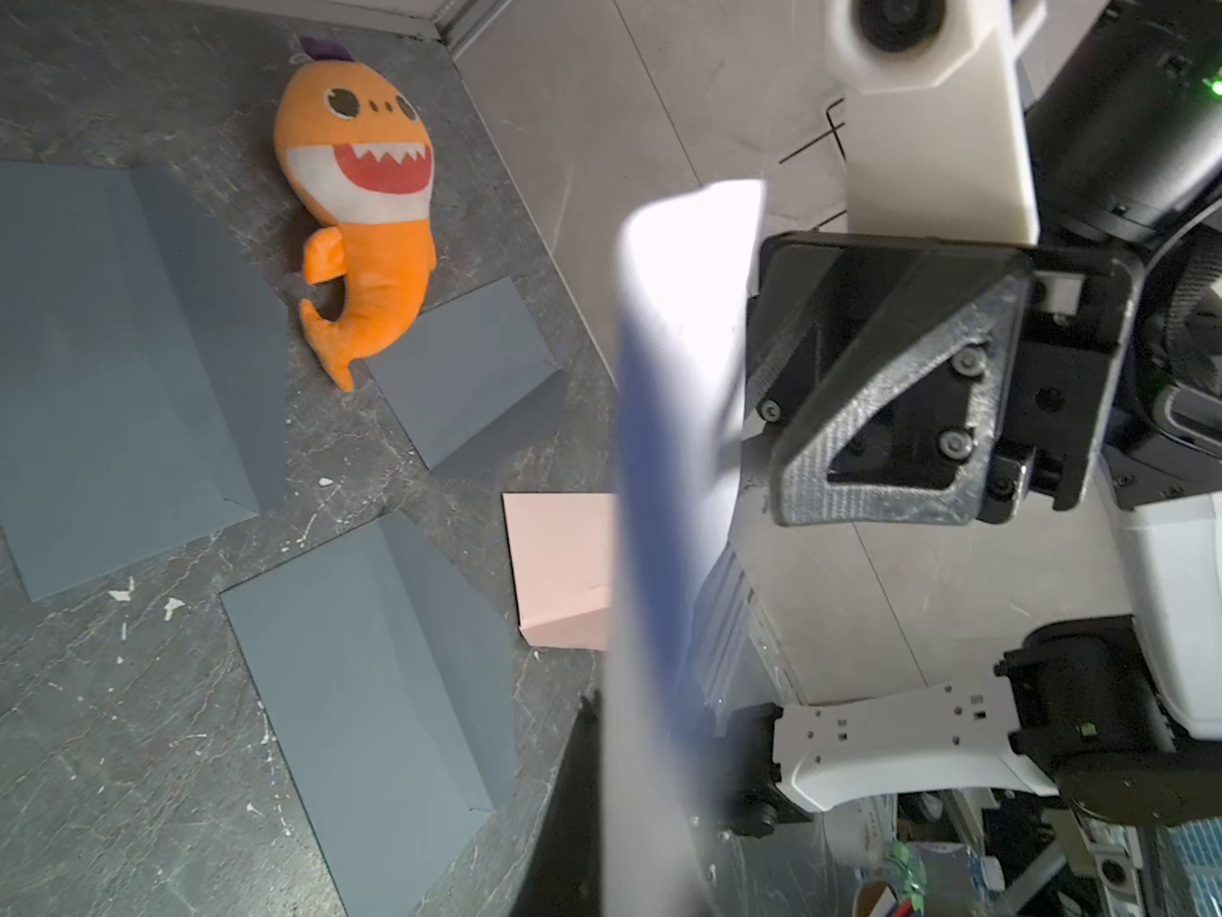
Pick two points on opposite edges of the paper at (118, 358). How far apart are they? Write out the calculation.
Real size: about 21.9 cm
Opposite edges: (43, 165), (190, 540)
Apparent size = sqrt((190 - 43)^2 + (540 - 165)^2) = 403 px
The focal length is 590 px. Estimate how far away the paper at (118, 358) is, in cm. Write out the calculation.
Depth = focal length * real size / apparent size = 590 * 21.9 / 403 = 32.1 cm
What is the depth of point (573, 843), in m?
0.066
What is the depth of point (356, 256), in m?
0.448
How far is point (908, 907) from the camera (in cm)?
72.6
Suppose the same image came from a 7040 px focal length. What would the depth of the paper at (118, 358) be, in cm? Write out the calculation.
Depth = focal length * real size / apparent size = 7040 * 21.9 / 403 = 382.6 cm
